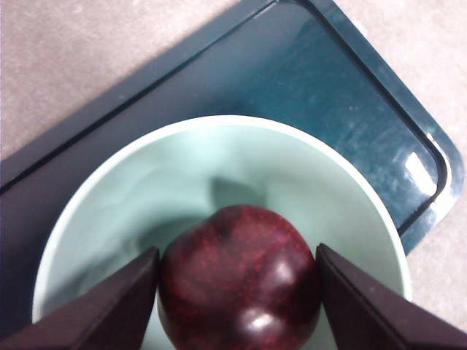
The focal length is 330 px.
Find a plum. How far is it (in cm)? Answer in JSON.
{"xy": [240, 281], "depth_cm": 9.5}
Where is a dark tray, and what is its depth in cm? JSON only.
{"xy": [327, 80], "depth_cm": 19.0}
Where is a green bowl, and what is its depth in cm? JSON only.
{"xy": [109, 189], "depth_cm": 11.4}
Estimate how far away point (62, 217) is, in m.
0.101
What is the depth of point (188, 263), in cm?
10.2
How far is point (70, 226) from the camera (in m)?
0.103
